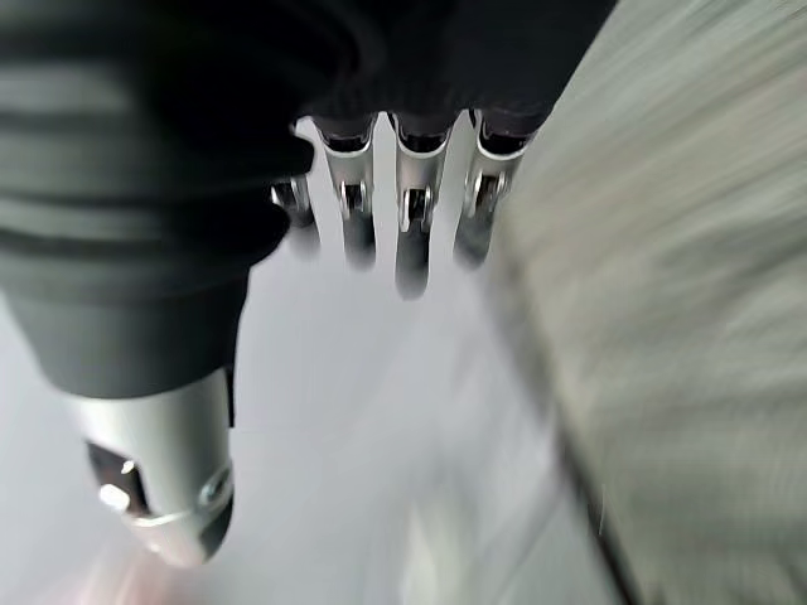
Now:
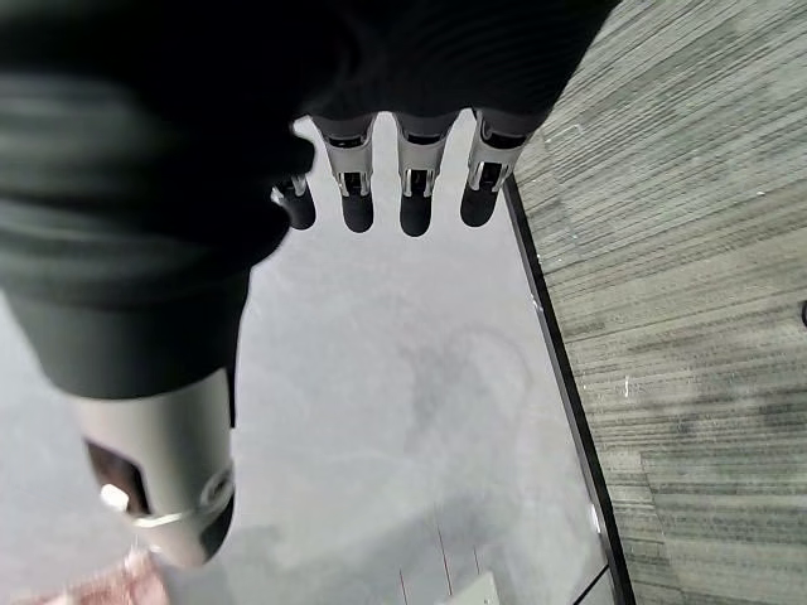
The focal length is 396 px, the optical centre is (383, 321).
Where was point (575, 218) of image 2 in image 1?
hidden
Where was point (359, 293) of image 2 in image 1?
[285, 315]
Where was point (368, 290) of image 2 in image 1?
[293, 311]
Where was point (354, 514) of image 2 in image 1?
[314, 494]
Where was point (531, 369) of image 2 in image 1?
[463, 338]
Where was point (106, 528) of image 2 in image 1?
[111, 545]
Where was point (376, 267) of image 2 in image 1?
[297, 289]
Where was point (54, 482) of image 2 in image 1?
[64, 521]
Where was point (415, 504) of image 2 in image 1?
[367, 475]
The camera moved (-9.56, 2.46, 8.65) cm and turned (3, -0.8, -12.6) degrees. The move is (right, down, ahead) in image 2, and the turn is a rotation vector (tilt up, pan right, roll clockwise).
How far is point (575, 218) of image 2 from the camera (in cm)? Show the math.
Match in image 1: hidden, so can't triangulate
Depth ≈ 72.0 cm
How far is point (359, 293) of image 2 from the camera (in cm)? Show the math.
Match in image 1: (285, 315)
Lens distortion: small
Corrected for the turn = (285, 315) rotated by (-3, 0.8, 12.6) degrees = (292, 315)
Shift in x = 292 - 359 = -67 px
Pixels from centre = 292 - 383 = -91 px
Depth = (focal length · move right - pixels from centre · move ahead) / shift = (396 · (-9.56) - (-91) · 8.65) / (-67) = (-3785.76 - (-787.15)) / (-67) = -2998.61 / (-67) = 44.8 cm
